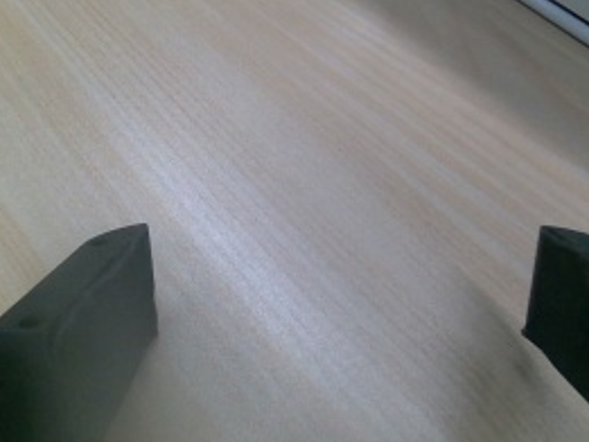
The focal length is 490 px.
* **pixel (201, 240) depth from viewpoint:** 11.5 centimeters
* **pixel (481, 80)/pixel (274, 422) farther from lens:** pixel (481, 80)
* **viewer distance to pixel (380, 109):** 14.0 centimeters
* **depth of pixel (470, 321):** 10.9 centimeters
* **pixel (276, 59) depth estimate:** 14.7 centimeters
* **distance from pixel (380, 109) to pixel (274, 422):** 8.9 centimeters
